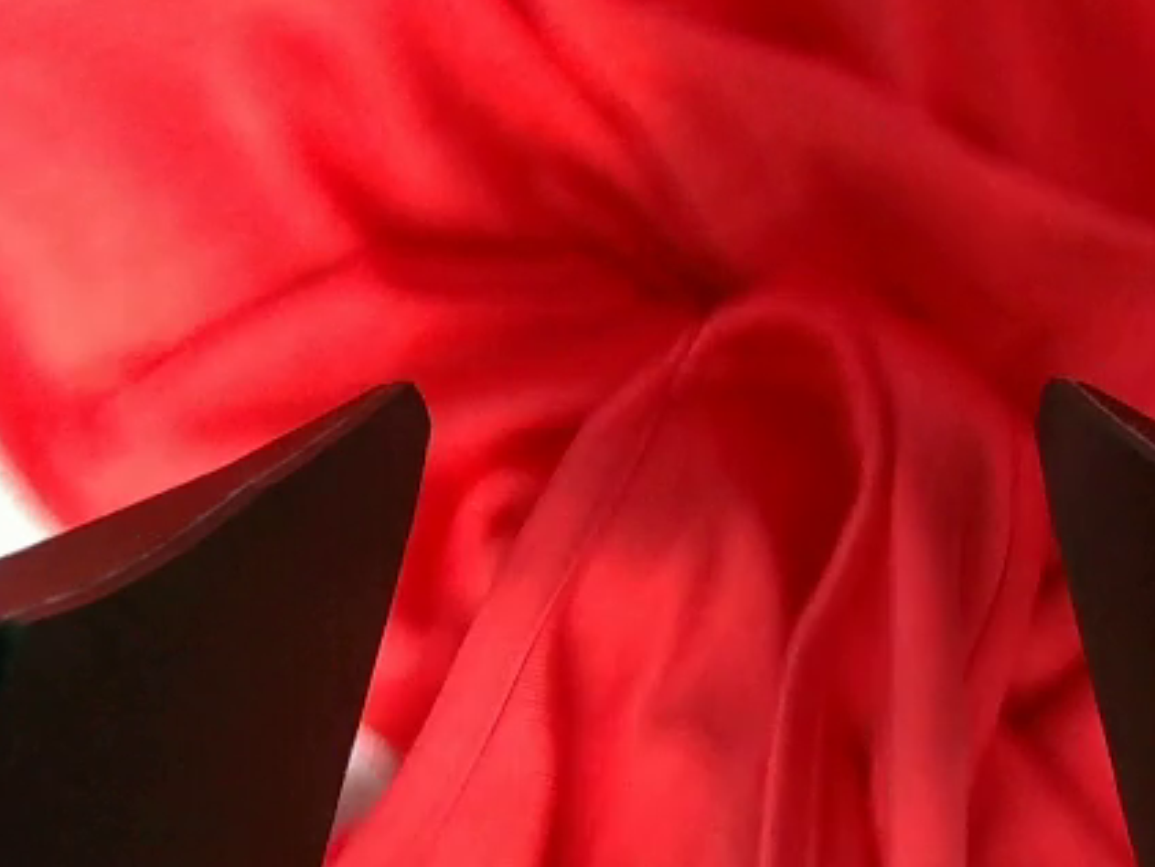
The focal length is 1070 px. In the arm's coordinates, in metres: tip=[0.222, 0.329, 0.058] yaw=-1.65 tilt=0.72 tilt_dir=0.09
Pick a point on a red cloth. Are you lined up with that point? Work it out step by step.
Red cloth: pixel (717, 48)
Spot straight below the gripper: (734, 398)
Error right in the picture ≈ -0.003 m
Error up in the picture ≈ 0.050 m
Picture right, in the arm's axes = (cos(yaw), sin(yaw)) = (cos(-1.65), sin(-1.65)) = (-0.079, -0.997)
Picture up, in the arm's axes = (-sin(yaw), cos(yaw)) = (0.997, -0.079)
Move = error right × picture right + error up × picture up = -0.003 × (-0.079, -0.997) + 0.050 × (0.997, -0.079) = (0.050, -0.001) m
Target = tip + move = (0.222, 0.329) + (0.050, -0.001) = (0.272, 0.328) m
Distance to move = √(0.050² + (-0.001)²) = 0.050 m
Lined up (within 0.02 m)? 0.050 ≥ 0.02, so no
